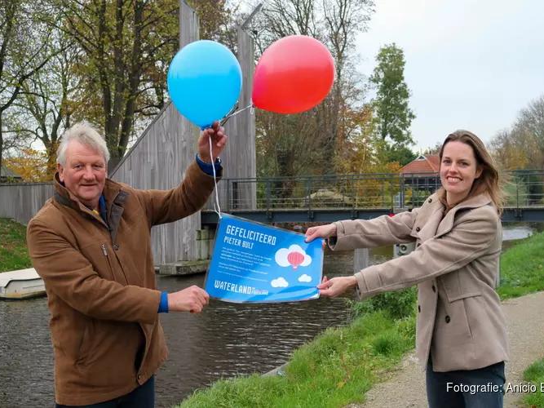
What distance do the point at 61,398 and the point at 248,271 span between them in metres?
1.15

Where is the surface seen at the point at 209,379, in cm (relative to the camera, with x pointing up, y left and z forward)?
(-259, 92, 793)

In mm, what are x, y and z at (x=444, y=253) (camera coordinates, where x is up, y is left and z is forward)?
(-228, -795, 2487)

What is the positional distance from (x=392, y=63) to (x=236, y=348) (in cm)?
3747

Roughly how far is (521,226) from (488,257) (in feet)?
137

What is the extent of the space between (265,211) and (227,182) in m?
2.86

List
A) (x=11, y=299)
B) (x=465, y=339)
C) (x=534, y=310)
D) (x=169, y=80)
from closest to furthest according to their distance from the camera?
(x=465, y=339), (x=169, y=80), (x=534, y=310), (x=11, y=299)

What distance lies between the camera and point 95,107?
2386cm

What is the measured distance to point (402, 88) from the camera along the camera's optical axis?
42.9 m

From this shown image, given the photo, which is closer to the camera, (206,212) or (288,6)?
(206,212)

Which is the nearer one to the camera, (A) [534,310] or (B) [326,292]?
(B) [326,292]

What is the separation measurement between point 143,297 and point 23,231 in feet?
68.4

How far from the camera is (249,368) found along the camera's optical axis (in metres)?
8.31

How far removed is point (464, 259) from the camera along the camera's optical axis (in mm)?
2487

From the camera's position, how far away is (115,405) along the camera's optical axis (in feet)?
8.60

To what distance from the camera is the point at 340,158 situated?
2885cm

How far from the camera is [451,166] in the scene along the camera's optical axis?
261 cm

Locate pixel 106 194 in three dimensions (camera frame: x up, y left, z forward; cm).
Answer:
(5, 85, 275)

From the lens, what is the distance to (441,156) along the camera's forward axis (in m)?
2.71

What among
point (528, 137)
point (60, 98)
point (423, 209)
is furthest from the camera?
point (528, 137)

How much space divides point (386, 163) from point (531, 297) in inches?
1031

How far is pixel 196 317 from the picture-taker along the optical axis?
11811 millimetres

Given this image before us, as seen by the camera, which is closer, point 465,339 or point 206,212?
point 465,339
